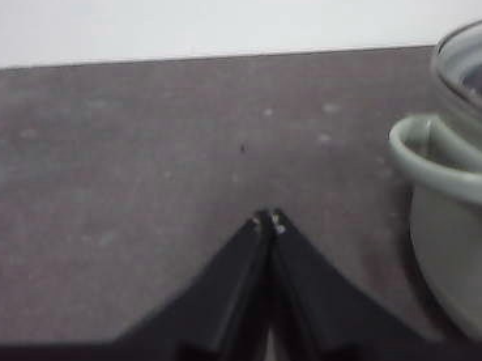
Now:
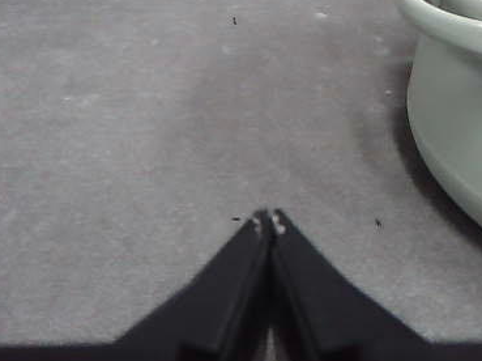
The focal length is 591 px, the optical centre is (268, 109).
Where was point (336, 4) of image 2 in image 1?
[338, 127]
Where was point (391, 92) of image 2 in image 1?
[396, 215]
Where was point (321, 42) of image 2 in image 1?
[326, 167]
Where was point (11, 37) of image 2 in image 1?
[32, 177]
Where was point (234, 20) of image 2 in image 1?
[242, 148]
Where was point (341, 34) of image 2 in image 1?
[345, 157]
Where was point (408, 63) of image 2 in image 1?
[409, 187]
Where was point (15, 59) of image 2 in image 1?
[35, 200]
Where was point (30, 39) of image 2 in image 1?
[50, 179]
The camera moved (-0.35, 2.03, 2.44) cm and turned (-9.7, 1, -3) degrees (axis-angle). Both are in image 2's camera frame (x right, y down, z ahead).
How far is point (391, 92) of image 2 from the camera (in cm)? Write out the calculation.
Same point in image 1: (396, 215)
Lens distortion: small
Without the rotation = (396, 215) rotated by (9.7, -1, 3) degrees = (380, 120)
Shift in y = 120 - 92 = 28 px
Pixels from centre = 120 - 109 = 11 px
Depth = (focal length · move down - pixels from centre · move ahead) / shift = (591 · 2.03 - 11 · 2.44) / 28 = (1199.73 - 26.84) / 28 = 1172.89 / 28 = 41.9 cm
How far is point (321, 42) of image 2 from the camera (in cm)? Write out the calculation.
Same point in image 1: (326, 167)
Lens distortion: small
Without the rotation = (326, 167) rotated by (9.7, -1, 3) degrees = (315, 69)
Shift in y = 69 - 42 = 27 px
Pixels from centre = 69 - 109 = -40 px
Depth = (focal length · move down - pixels from centre · move ahead) / shift = (591 · 2.03 - (-40) · 2.44) / 27 = (1199.73 - (-97.6)) / 27 = 1297.33 / 27 = 48.0 cm
